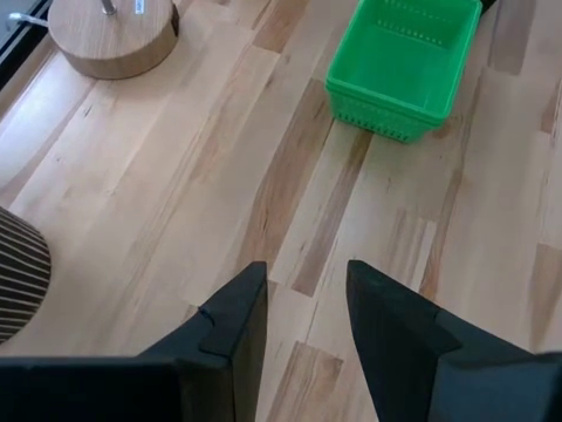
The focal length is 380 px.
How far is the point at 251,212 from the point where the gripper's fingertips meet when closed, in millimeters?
273

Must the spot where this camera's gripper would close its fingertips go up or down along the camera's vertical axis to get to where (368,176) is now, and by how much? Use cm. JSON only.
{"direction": "up", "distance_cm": 5.6}

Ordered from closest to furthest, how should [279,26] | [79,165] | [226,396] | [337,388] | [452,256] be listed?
[226,396], [337,388], [452,256], [79,165], [279,26]

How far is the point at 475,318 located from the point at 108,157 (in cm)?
39.7

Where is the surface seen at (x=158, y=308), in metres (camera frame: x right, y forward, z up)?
(-0.113, 0.346, -0.090)

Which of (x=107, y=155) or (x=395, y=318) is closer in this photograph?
(x=395, y=318)

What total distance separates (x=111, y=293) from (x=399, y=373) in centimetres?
33.5

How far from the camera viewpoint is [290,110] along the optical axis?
0.42 metres

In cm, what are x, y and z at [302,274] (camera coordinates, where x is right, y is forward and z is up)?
(2.0, 35.8, -6.0)

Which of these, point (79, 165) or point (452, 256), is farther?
point (79, 165)

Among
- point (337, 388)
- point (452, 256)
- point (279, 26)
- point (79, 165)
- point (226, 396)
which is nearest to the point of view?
point (226, 396)

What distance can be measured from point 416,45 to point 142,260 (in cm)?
38.6

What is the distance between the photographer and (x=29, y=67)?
1.446 ft

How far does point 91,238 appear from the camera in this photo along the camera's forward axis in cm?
36.9

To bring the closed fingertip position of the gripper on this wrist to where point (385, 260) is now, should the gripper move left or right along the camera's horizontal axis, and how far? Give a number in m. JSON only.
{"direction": "right", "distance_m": 0.091}

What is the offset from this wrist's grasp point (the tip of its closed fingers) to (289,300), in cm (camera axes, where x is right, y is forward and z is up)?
(-0.1, 24.0, -6.3)

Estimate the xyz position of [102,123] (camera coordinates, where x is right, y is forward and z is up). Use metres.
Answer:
(-0.197, 0.415, 0.096)

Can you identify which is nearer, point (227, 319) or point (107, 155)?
point (227, 319)

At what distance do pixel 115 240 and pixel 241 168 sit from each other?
0.475 ft

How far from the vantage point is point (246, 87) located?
43.3 cm

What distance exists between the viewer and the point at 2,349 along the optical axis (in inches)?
13.04

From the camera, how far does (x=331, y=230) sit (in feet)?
1.23

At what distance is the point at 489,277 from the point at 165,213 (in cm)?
32.0

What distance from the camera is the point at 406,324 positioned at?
0.07 meters

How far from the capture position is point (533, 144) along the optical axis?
0.41 metres

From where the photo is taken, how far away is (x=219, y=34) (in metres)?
0.46

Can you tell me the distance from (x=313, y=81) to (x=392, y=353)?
40.3 cm
